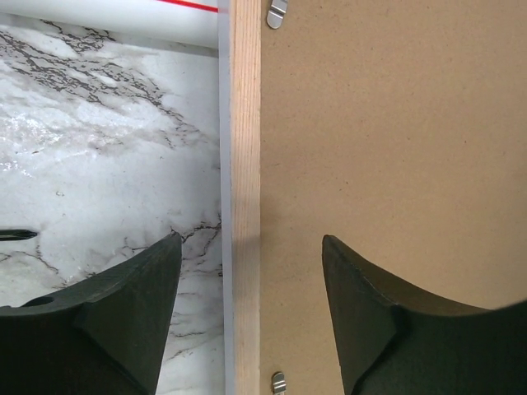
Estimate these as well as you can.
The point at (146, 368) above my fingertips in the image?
no
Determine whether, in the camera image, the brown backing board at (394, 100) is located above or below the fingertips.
above
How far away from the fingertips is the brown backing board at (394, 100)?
119 millimeters
